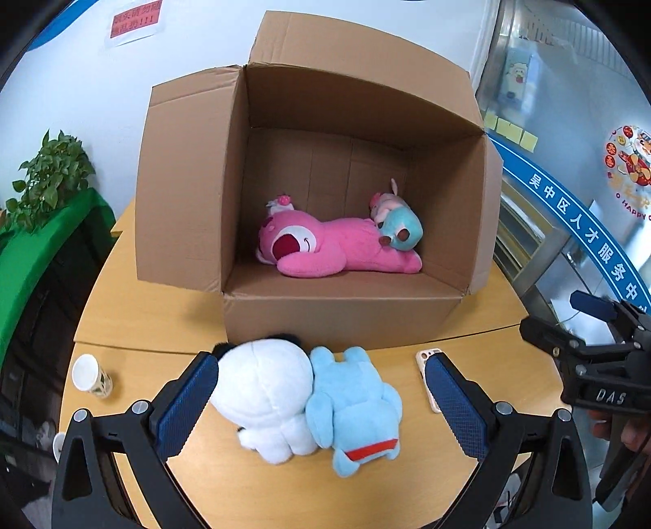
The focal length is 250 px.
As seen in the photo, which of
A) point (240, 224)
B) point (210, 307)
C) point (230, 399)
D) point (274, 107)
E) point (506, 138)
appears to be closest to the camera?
point (230, 399)

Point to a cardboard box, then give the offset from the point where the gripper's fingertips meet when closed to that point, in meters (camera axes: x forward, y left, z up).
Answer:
(468, 134), offset (0.256, -0.303, 0.336)

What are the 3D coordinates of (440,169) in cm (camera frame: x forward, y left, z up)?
(49.9, -27.9, 26.2)

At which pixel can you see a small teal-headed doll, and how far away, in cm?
[401, 230], 49.3 cm

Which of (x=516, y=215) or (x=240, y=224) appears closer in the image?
(x=240, y=224)

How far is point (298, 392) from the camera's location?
32.9 centimetres

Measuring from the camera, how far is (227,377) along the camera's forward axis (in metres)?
0.318

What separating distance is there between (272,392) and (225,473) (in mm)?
181

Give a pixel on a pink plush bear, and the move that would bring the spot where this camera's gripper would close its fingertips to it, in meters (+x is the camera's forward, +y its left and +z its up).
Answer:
(326, 248), offset (0.356, -0.008, 0.098)

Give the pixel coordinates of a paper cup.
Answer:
(88, 374)

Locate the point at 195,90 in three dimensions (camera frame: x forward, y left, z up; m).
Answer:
(0.249, 0.183, 0.277)

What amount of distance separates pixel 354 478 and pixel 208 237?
1.443 ft

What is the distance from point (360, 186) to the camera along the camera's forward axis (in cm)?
63.8

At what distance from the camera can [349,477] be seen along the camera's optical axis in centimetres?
32.2

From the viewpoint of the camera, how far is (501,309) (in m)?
0.688

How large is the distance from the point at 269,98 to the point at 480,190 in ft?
1.426

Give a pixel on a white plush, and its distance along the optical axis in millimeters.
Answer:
(265, 395), 305 millimeters

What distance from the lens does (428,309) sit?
438 mm

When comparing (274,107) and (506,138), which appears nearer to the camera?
(274,107)

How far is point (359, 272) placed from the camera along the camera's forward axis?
1.722ft

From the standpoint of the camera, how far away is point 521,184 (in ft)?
2.350

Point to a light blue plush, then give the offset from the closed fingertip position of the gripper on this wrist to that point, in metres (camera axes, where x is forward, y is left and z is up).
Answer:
[354, 407], offset (0.207, -0.049, -0.153)

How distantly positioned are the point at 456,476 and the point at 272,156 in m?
0.830
